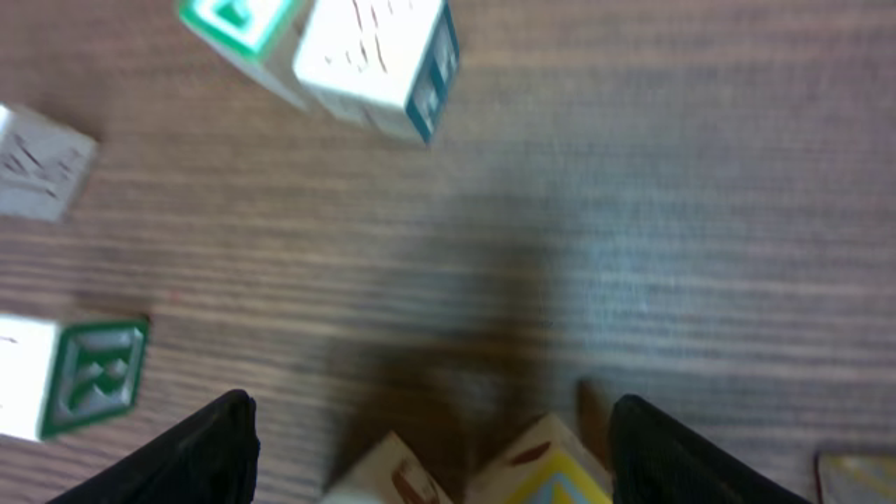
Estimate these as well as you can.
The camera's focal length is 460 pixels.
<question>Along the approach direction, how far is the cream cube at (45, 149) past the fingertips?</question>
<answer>67 millimetres</answer>
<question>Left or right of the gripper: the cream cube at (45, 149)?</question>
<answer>left</answer>
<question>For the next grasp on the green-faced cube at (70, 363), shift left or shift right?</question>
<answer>left</answer>
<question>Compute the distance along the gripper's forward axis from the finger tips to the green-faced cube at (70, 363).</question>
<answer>24 millimetres</answer>
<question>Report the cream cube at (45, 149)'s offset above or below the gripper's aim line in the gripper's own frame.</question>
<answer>42 millimetres up</answer>
